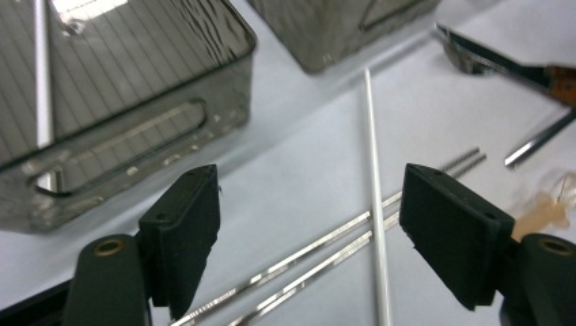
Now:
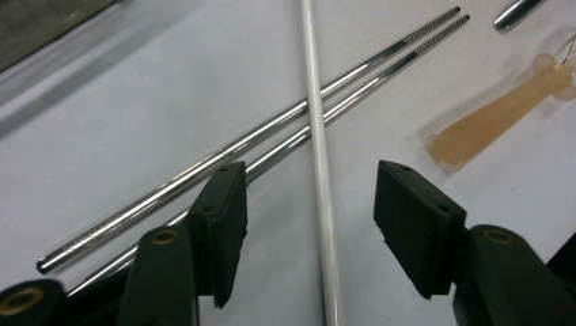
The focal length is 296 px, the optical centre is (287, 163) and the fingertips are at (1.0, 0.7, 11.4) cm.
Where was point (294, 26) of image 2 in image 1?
[361, 152]
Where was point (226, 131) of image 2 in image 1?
[309, 229]
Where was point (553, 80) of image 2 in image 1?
[551, 213]
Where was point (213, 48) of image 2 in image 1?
[303, 165]
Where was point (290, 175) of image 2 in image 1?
[355, 270]
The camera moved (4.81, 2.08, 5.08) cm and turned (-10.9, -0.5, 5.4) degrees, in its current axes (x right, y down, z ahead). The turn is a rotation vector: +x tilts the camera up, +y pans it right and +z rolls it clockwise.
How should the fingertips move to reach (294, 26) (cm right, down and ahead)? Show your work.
Match in image 1: (361, 152)
Lens distortion: small
Corrected for the turn = (361, 152) rotated by (10.9, 0.5, -5.4) degrees = (362, 87)
Parallax in x = 362 − 294 = 68 px
Pixels from centre = 362 − 287 = 75 px
Depth = (focal length × move right − pixels from centre × move ahead) ÷ parallax = (296 × 4.81 − 75 × 5.08) ÷ 68 = (1423.76 − 381) ÷ 68 = 1042.76 ÷ 68 = 15.3 cm
Right of the camera = (x − centre x) × depth ÷ focal length = (294 − 287) × 15.3 ÷ 296 = 0.4 cm
Down from the camera = (y − centre y) × depth ÷ focal length = (26 − 163) × 15.3 ÷ 296 = -7.1 cm
Offset = (right, down, depth) − fingertips = (0.4, -7.1, 15.3) − (1.0, 0.7, 11.4) = (-0.6, -7.8, 3.9) cm
Would the fingertips close on that exact spot? no
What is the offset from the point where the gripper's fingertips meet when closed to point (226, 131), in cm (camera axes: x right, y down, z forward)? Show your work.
Match in image 1: (309, 229)
Lens distortion: small
Corrected for the turn = (309, 229) rotated by (10.9, 0.5, -5.4) degrees = (314, 169)
Parallax in x = 314 − 226 = 88 px
Pixels from centre = 314 − 287 = 27 px
Depth = (focal length × move right − pixels from centre × move ahead) ÷ parallax = (296 × 4.81 − 27 × 5.08) ÷ 88 = (1423.76 − 137.16) ÷ 88 = 1286.6 ÷ 88 = 14.6 cm
Right of the camera = (x − centre x) × depth ÷ focal length = (226 − 287) × 14.6 ÷ 296 = -3.0 cm
Down from the camera = (y − centre y) × depth ÷ focal length = (131 − 163) × 14.6 ÷ 296 = -1.6 cm
Offset = (right, down, depth) − fingertips = (-3.0, -1.6, 14.6) − (1.0, 0.7, 11.4) = (-4.0, -2.3, 3.2) cm
Would the fingertips close on that exact spot? no
